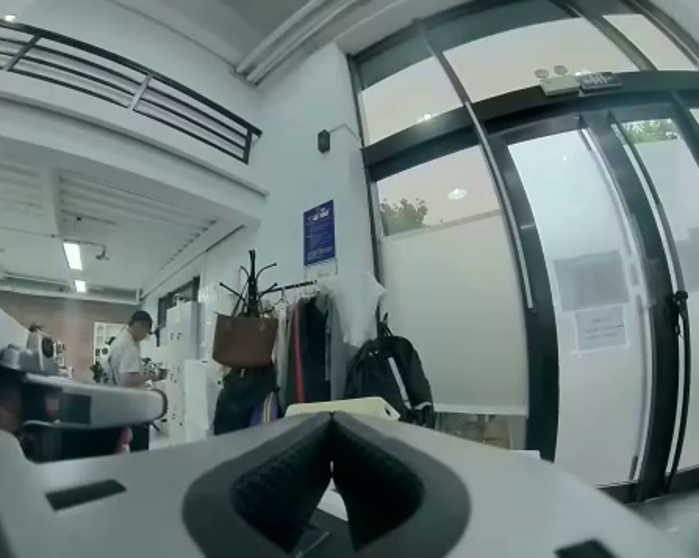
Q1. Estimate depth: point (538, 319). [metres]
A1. Around 1.105 m.

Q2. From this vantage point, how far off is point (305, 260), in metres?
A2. Point (305, 260) sits about 1.707 m away.

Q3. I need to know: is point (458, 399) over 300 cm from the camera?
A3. No.

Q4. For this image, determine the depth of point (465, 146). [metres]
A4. The camera is 1.544 m from point (465, 146).

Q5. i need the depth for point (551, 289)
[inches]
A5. The depth is 43.4 in.

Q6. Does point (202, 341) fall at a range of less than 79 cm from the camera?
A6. No.

